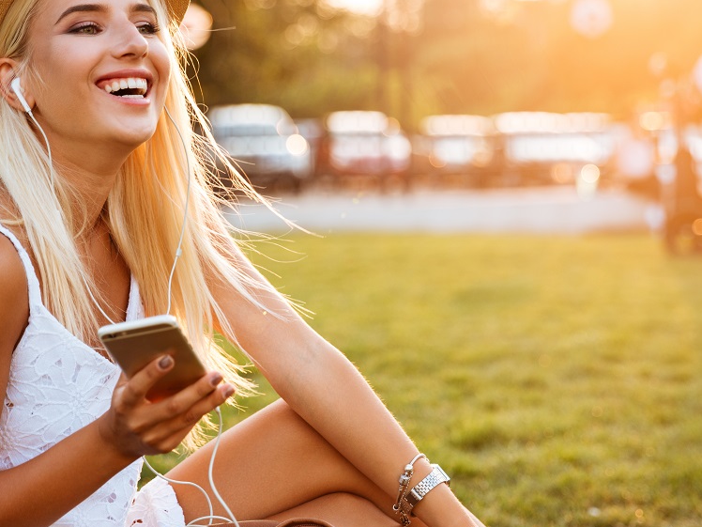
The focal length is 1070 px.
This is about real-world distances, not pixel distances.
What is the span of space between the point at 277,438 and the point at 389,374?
3222mm

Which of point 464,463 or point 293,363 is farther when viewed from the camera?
point 464,463

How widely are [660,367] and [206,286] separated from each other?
3854 mm

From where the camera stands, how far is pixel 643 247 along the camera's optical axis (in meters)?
11.6

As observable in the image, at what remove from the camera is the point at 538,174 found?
93.8 feet

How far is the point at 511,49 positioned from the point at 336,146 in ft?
119

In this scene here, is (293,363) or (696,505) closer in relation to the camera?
(293,363)

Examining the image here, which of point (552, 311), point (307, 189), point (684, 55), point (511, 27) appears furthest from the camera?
point (511, 27)

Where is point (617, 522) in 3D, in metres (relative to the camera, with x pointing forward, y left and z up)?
(3.32, -0.81, -0.79)

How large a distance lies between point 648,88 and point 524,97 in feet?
53.8

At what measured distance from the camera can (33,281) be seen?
1.67 meters

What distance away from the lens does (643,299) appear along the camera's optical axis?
25.8 ft

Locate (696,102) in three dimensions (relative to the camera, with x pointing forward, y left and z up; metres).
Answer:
(10.23, -3.26, 1.51)

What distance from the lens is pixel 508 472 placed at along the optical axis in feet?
12.4

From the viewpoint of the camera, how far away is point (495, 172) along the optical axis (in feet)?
92.6

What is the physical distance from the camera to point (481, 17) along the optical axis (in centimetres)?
6352

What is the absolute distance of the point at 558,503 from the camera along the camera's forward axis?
137 inches

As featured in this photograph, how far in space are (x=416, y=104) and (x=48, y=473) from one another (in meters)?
42.7

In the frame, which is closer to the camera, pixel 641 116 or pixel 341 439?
pixel 341 439

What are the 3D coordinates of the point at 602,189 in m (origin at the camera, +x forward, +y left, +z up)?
(24.38, -5.65, 1.67)

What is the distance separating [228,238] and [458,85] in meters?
59.3

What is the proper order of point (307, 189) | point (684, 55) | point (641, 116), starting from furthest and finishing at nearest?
point (684, 55), point (307, 189), point (641, 116)

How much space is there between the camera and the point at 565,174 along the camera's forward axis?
28.8 m
